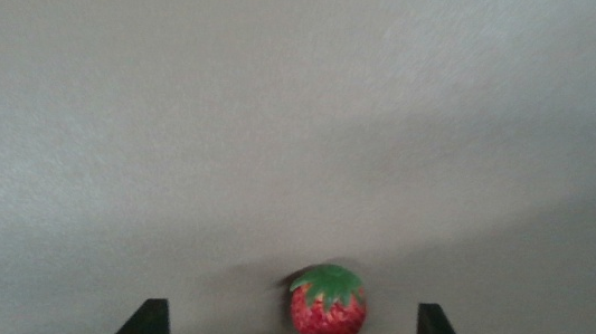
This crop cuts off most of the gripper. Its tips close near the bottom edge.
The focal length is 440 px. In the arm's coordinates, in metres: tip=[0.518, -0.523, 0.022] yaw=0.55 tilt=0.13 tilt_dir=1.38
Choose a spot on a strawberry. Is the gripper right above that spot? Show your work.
Strawberry: pixel (329, 307)
Going straight down, the gripper lands at: (293, 327)
Error right in the picture ~ 0.013 m
Error up in the picture ~ 0.010 m
Picture right, in the arm's axes = (cos(yaw), sin(yaw)) = (cos(0.55), sin(0.55)) = (0.853, 0.523)
Picture up, in the arm's axes = (-sin(yaw), cos(yaw)) = (-0.523, 0.853)
Move = error right * picture right + error up * picture up = 0.013 * (0.853, 0.523) + 0.010 * (-0.523, 0.853) = (0.006, 0.015) m
New position = tip + move = (0.518, -0.523) + (0.006, 0.015) = (0.524, -0.508) m
Distance to move = sqrt(0.006**2 + 0.015**2) = 0.016 m
Lined up (within 0.02 m)? 0.016 < 0.02, so yes
